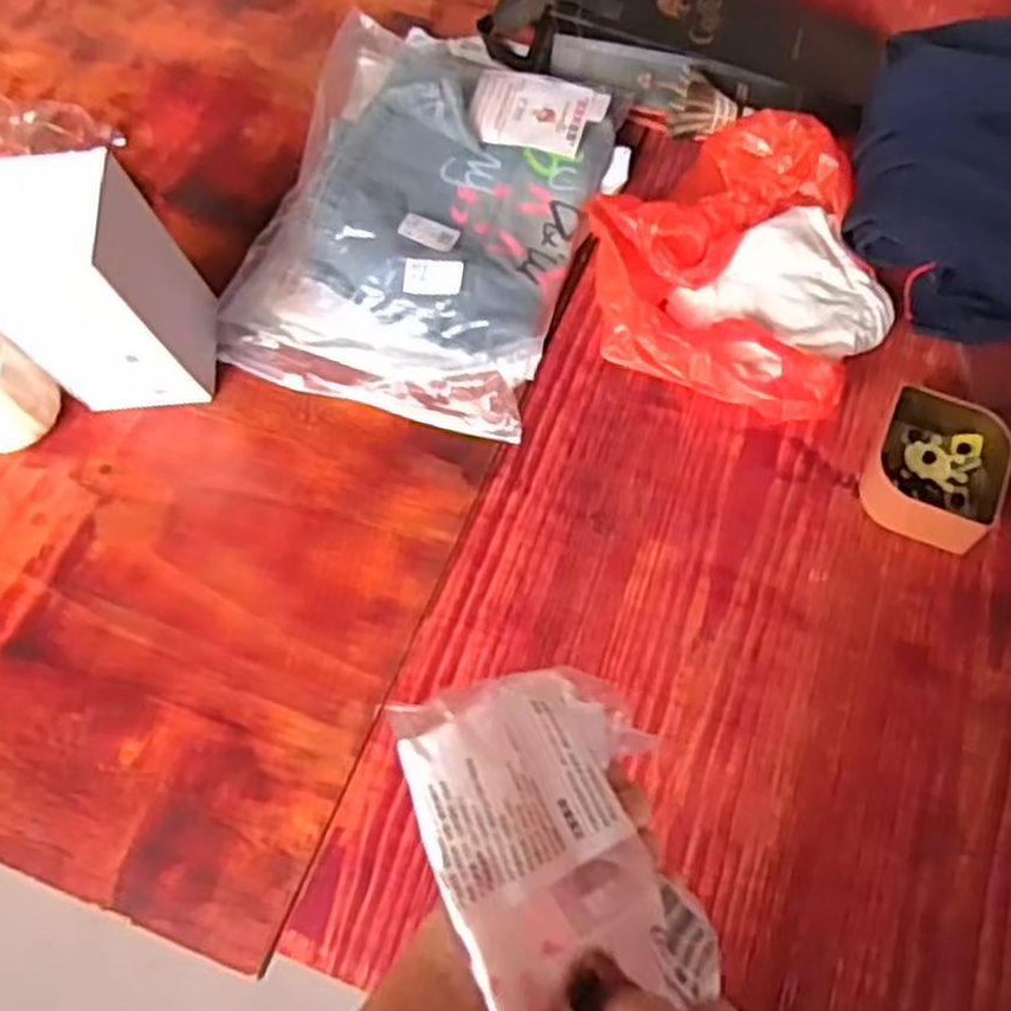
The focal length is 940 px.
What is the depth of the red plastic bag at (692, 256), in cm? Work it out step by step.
Opposite edges: (770, 111), (770, 423)
Physical span: about 27.3 cm
Apparent span = 423 - 111 = 312 px
Distance from the camera = focal length * physical span / apparent span = 940 * 27.3 / 312 = 82.2 cm
